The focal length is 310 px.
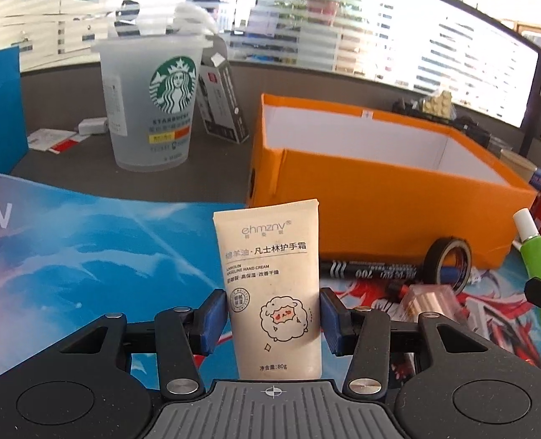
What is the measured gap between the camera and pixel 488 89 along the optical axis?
517 millimetres

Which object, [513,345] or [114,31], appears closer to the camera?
[513,345]

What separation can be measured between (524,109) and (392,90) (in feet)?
1.281

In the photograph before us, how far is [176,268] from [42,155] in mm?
366

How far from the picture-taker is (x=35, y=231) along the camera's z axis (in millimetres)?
253

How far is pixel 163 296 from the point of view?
0.222 metres

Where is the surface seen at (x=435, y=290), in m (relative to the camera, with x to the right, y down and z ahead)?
(0.124, 0.054, 0.209)

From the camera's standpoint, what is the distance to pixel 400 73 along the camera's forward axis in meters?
0.507

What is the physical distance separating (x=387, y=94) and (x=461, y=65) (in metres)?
0.192

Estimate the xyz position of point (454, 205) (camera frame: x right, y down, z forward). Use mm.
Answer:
(158, -12, 236)

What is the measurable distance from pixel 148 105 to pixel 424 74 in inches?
19.67

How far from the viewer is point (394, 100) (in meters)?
0.527

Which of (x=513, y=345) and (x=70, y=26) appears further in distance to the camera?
(x=70, y=26)

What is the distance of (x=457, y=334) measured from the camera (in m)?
0.076

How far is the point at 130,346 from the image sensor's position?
0.285ft

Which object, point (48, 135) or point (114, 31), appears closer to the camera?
point (114, 31)

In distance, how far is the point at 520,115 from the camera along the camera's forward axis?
54.5 cm
